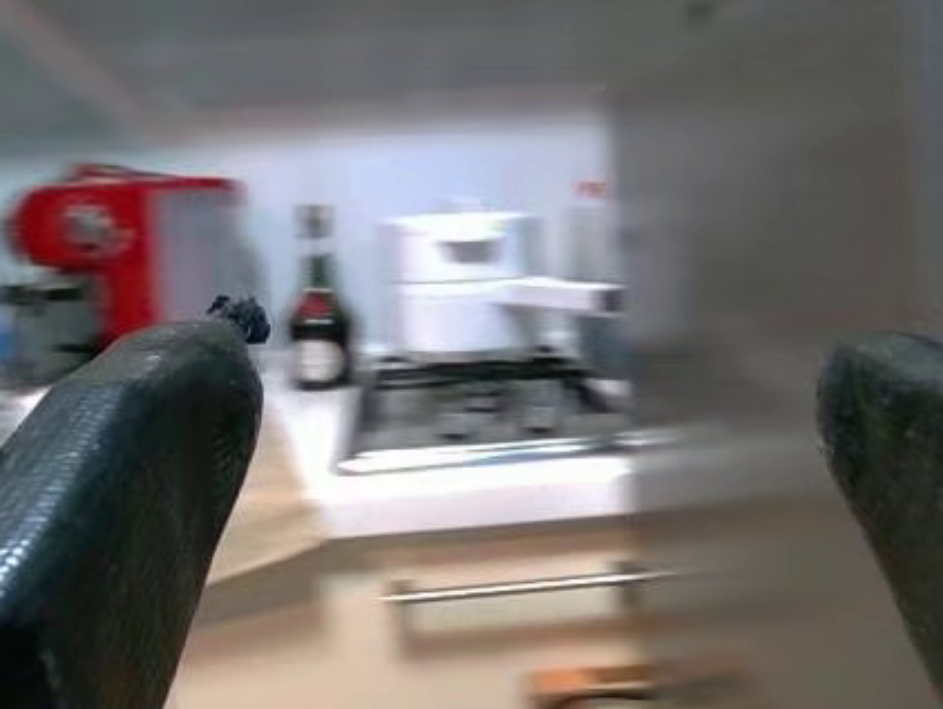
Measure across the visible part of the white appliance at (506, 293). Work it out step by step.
Actual size ≈ 16.3 cm
Edges: (500, 210), (511, 355)
Size in pixels = sqrt((511 - 500)^2 + (355 - 210)^2) = 145 px
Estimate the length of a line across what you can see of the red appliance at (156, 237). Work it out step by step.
Actual size ≈ 21.3 cm
Edges: (46, 266), (237, 216)
Size in pixels = sqrt((237 - 46)^2 + (266 - 216)^2) = 197 px
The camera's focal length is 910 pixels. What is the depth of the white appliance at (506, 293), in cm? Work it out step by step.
Distance from the camera = focal length * actual size / size in pixels = 910 * 16.3 / 145 = 102.3 cm
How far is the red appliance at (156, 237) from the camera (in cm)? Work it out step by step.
Distance from the camera = focal length * actual size / size in pixels = 910 * 21.3 / 197 = 98.4 cm
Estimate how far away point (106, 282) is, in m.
1.004
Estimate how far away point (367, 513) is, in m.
0.711
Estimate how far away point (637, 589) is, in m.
0.742
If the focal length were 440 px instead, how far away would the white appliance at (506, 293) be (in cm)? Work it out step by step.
Distance from the camera = focal length * actual size / size in pixels = 440 * 16.3 / 145 = 49.5 cm
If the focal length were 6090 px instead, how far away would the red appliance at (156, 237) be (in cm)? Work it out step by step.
Distance from the camera = focal length * actual size / size in pixels = 6090 * 21.3 / 197 = 658.5 cm
